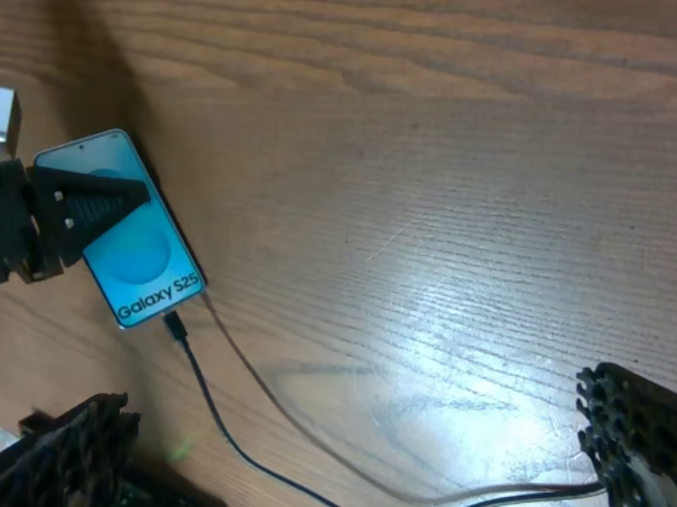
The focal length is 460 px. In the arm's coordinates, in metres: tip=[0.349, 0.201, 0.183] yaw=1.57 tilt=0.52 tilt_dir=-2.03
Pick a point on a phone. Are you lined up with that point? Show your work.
Phone: at (140, 262)
Spot straight below the gripper: (493, 247)
Gap right in the image ~ -0.253 m
Gap up in the image ~ -0.030 m
Image right, in the arm's axes = (cos(yaw), sin(yaw)) = (cos(1.57), sin(1.57)) = (0.001, 1.000)
Image up, in the arm's axes = (-sin(yaw), cos(yaw)) = (-1.000, 0.001)
Move = gap right * image right + gap up * image up = -0.253 * (0.001, 1.000) + (-0.030) * (-1.000, 0.001) = (0.030, -0.253) m
Target = tip + move = (0.349, 0.201) + (0.030, -0.253) = (0.379, -0.052) m
Length of the move = sqrt(0.030**2 + (-0.253)**2) = 0.255 m
Lined up (within 0.02 m)? 0.255 >= 0.02, so no
